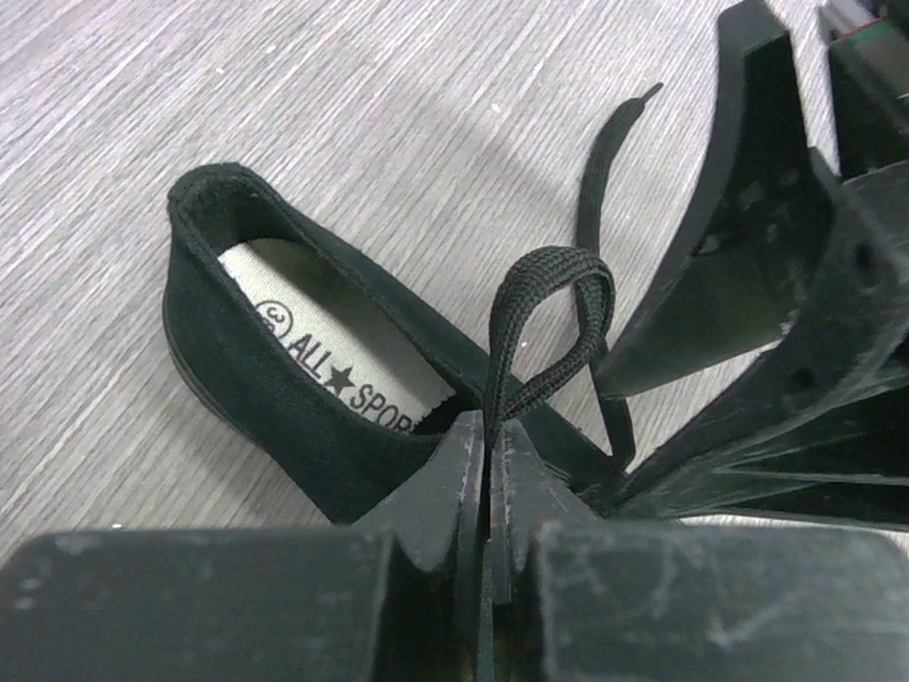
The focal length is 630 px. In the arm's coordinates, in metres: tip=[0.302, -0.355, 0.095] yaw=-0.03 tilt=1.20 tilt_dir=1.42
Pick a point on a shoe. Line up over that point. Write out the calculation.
Shoe: at (399, 365)
Spot straight below the gripper: (422, 469)
Error right in the image ≈ -0.015 m
Error up in the image ≈ 0.027 m
Image right, in the arm's axes = (cos(yaw), sin(yaw)) = (cos(-0.03), sin(-0.03)) = (1.000, -0.030)
Image up, in the arm's axes = (-sin(yaw), cos(yaw)) = (0.030, 1.000)
Move = error right · image right + error up · image up = -0.015 · (1.000, -0.030) + 0.027 · (0.030, 1.000) = (-0.014, 0.027) m
Goal = tip + move = (0.302, -0.355) + (-0.014, 0.027) = (0.288, -0.328) m
Length of the move = √((-0.014)² + 0.027²) = 0.030 m
Lined up to begin with (within 0.02 m)? 0.030 ≥ 0.02, so no
